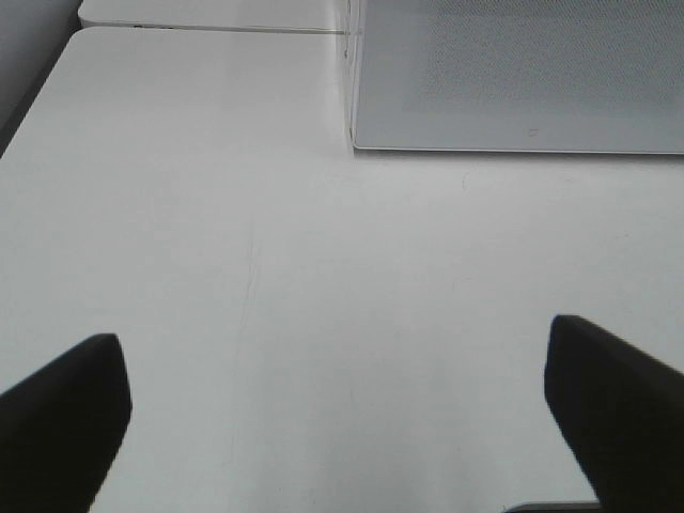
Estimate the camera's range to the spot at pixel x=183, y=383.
Its depth is about 37.7 centimetres.

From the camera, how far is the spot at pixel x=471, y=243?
It's roughly 47.0 centimetres from the lens.

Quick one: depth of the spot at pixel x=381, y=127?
I'd say 50.8 centimetres.

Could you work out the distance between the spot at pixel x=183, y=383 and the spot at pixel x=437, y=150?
Looks like 32.5 centimetres.

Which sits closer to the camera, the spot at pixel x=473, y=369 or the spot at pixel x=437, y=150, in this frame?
Pretty sure it's the spot at pixel x=473, y=369.

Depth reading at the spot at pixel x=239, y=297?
The spot at pixel x=239, y=297 sits about 42.5 centimetres away.

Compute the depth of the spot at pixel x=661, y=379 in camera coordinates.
Its depth is about 8.9 centimetres.

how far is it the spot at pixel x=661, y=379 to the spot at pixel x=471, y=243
It comes to 38.7 centimetres.

